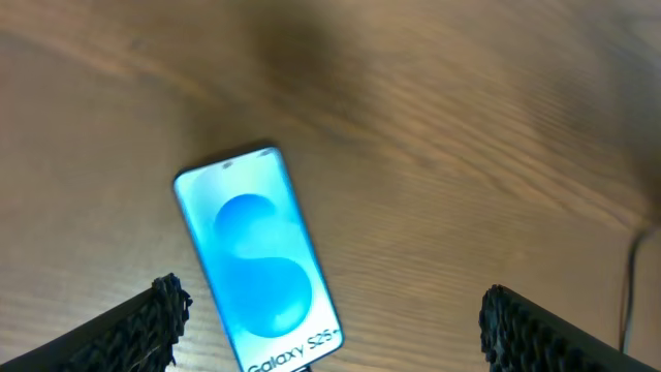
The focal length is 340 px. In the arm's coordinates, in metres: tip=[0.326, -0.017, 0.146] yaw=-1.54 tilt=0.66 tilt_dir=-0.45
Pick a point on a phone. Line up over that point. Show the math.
Phone: at (234, 192)
Spot straight below the gripper: (260, 257)
Offset right in the picture ≈ -0.020 m
Offset up in the picture ≈ 0.044 m
Picture right, in the arm's axes = (cos(yaw), sin(yaw)) = (cos(-1.54), sin(-1.54)) = (0.031, -1.000)
Picture up, in the arm's axes = (-sin(yaw), cos(yaw)) = (1.000, 0.031)
Move = offset right × picture right + offset up × picture up = -0.020 × (0.031, -1.000) + 0.044 × (1.000, 0.031) = (0.043, 0.021) m
Target = tip + move = (0.326, -0.017) + (0.043, 0.021) = (0.369, 0.004) m
Distance to move = √(0.043² + 0.021²) = 0.048 m
Already lined up (within 0.02 m)? 0.048 ≥ 0.02, so no
